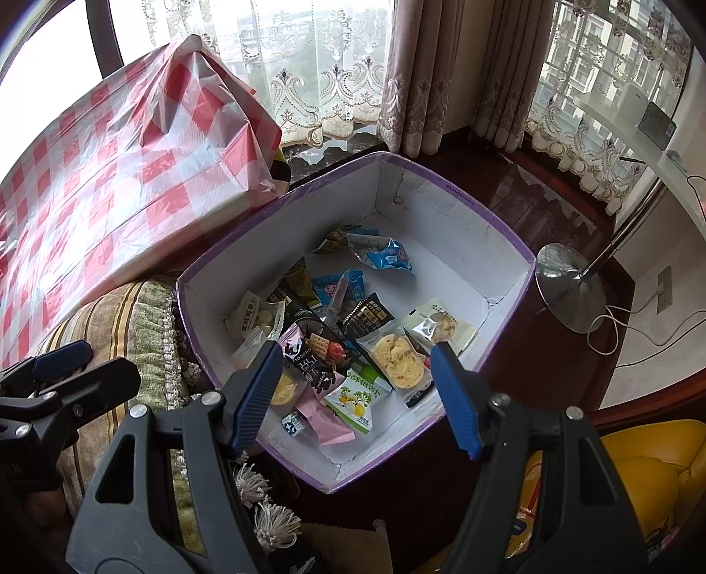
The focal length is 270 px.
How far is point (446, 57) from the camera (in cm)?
74.0
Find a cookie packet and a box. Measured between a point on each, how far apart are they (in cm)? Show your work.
Cookie packet: pixel (378, 252), depth ≈ 33.6 cm
Box: pixel (469, 260), depth ≈ 33.8 cm
Gap in the image plane ≈ 12.1 cm
Depth gap = 33.8 − 33.6 = 0.2 cm
Total distance = √(gap in the image plane² + depth gap²) = √(12.1² + 0.2²) = 12.1 cm
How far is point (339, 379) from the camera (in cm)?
26.7
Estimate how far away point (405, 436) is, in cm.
17.0
